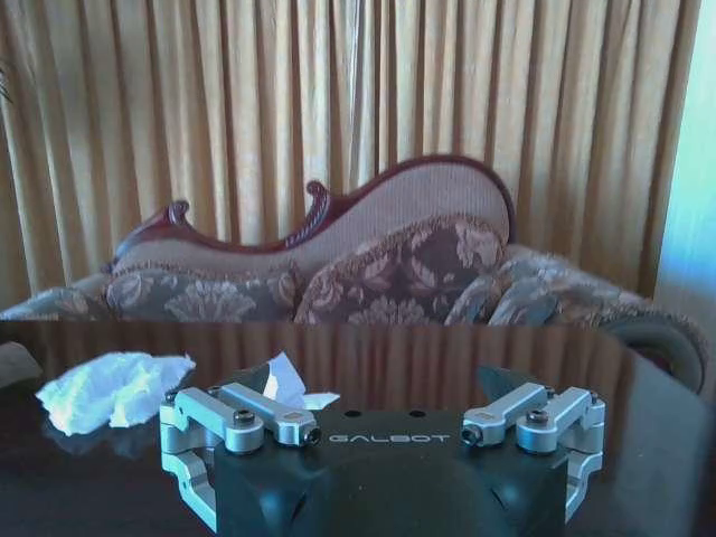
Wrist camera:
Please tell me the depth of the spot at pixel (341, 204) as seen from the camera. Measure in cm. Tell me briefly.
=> 180 centimetres.
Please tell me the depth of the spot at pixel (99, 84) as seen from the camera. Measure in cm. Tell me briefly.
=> Close to 217 centimetres.
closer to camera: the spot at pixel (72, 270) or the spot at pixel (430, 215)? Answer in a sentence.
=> That would be the spot at pixel (430, 215).
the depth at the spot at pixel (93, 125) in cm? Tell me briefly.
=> 222 centimetres from the camera.
